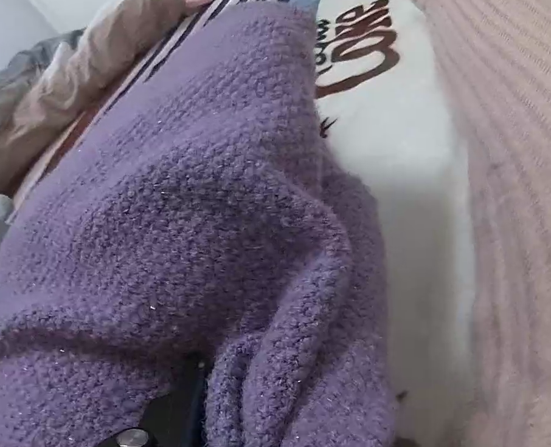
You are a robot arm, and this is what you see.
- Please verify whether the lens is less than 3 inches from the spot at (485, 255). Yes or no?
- no
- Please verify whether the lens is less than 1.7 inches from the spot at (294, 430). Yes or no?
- no
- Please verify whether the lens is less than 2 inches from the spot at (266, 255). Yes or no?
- no
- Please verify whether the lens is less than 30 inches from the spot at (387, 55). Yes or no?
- yes
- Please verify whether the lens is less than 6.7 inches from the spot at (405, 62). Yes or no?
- no
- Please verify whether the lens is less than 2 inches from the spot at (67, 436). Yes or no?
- no
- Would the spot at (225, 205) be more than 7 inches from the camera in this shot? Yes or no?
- no
